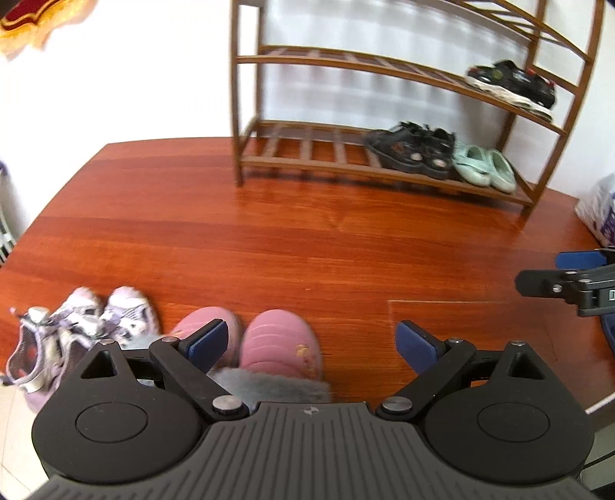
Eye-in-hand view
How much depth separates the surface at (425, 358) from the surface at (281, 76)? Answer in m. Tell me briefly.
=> 0.488 m.
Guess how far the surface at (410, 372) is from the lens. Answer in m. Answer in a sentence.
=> It's about 0.312 m away.
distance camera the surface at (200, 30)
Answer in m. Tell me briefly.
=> Somewhere near 0.493 m.
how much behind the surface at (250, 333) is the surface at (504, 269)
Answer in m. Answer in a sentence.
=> It's 0.168 m deeper.
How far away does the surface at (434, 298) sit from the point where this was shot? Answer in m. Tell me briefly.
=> Somewhere near 0.393 m.
